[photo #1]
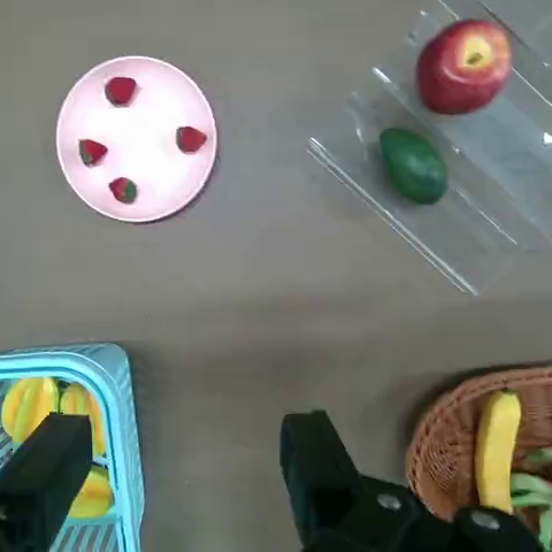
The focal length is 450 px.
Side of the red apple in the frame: right.
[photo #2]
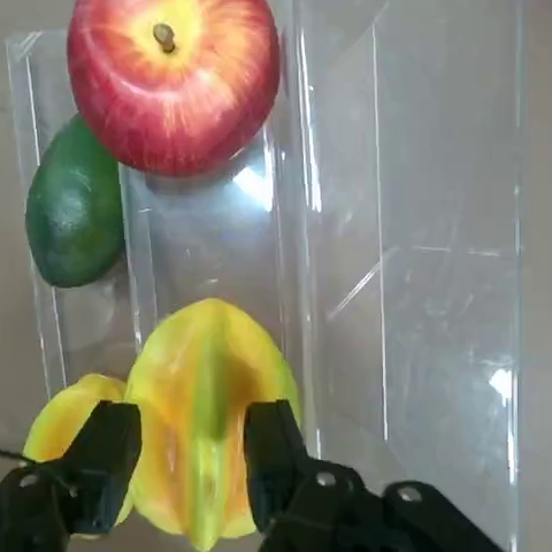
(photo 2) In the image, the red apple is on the left.
